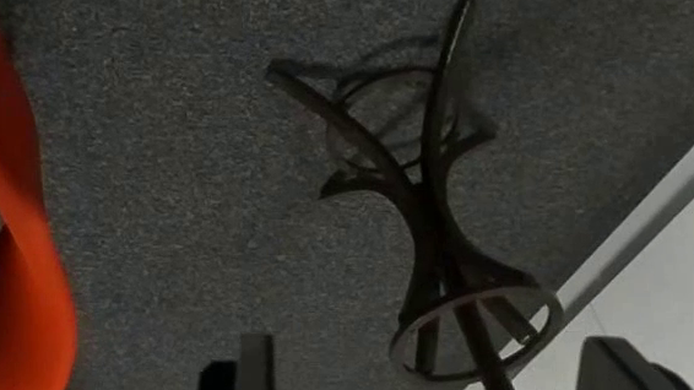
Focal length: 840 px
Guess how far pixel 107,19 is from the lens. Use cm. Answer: Roughly 140.6 centimetres.
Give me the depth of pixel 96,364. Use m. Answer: Roughly 2.149 metres from the viewpoint.
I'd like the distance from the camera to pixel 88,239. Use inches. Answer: Around 70.0 inches.
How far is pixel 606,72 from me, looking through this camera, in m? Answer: 1.793 metres.
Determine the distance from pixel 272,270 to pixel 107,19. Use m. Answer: roughly 0.801 metres
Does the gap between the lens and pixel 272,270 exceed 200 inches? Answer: no
